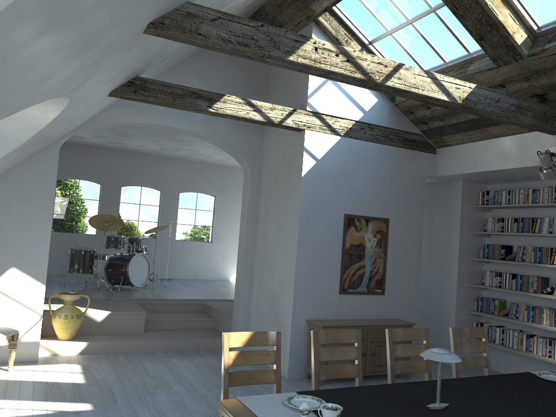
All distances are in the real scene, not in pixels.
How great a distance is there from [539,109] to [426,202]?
2999 mm

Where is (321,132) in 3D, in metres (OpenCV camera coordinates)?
(0.56, -0.98, 6.20)

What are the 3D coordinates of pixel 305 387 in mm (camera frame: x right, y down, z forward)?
(324, 2081, 5585)

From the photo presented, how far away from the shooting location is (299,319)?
598 centimetres

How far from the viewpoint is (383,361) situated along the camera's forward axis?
6.12m

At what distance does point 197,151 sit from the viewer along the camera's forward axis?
10592 millimetres

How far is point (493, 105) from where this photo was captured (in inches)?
187

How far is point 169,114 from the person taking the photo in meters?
6.58

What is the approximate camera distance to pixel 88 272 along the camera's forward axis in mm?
8743

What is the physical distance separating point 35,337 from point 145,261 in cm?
358

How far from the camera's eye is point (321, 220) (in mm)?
6142

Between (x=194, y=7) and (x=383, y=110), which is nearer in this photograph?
(x=194, y=7)

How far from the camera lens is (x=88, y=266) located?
8739mm

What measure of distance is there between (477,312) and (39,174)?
247 inches

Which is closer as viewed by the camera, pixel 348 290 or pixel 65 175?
pixel 348 290

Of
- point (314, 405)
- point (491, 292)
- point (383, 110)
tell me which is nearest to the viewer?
point (314, 405)

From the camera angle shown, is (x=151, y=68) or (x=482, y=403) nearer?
(x=482, y=403)

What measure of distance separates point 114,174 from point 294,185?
6432mm

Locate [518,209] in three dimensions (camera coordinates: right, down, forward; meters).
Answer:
(3.49, 0.02, 6.97)

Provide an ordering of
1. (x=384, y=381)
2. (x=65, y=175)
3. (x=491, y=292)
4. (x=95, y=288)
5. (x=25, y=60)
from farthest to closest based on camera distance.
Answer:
(x=65, y=175) > (x=95, y=288) > (x=491, y=292) > (x=384, y=381) > (x=25, y=60)

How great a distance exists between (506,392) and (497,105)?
2.76 meters

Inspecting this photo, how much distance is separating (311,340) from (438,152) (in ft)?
14.0

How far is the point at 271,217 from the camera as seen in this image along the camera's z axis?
6705 millimetres
